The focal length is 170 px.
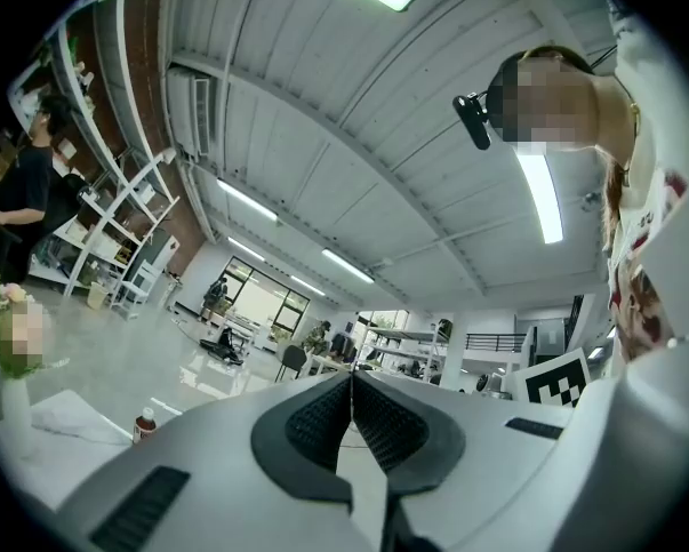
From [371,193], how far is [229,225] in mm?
4108

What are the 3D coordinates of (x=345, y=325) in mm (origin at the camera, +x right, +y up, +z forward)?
(32, -1681, 5741)

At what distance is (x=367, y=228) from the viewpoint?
279.0 cm

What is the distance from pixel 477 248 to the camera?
2.146 meters

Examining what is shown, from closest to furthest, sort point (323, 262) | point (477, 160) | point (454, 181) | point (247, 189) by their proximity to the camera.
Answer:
point (477, 160) → point (454, 181) → point (247, 189) → point (323, 262)

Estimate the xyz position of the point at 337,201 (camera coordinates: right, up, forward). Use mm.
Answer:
(-110, 1139, 2544)

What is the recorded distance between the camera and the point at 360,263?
3.837 metres

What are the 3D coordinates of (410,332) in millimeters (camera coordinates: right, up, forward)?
(1344, -1136, 3251)

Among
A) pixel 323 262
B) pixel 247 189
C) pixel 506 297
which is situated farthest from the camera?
pixel 323 262

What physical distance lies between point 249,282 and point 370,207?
172.03 inches

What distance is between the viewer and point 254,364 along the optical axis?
343.1 centimetres

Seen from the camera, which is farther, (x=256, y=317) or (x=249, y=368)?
(x=256, y=317)

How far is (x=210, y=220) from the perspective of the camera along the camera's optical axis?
436.6 centimetres

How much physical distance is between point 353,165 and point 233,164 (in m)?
2.188

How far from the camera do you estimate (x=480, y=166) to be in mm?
1281

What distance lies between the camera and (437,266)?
2904mm

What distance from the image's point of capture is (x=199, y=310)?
4.381 m

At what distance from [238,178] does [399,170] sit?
2.871 m

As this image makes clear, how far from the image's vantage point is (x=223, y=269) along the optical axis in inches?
190.12

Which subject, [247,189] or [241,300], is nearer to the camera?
[247,189]

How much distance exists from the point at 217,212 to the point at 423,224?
5095 millimetres

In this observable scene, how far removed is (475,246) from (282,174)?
10.126 ft

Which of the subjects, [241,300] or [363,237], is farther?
[241,300]
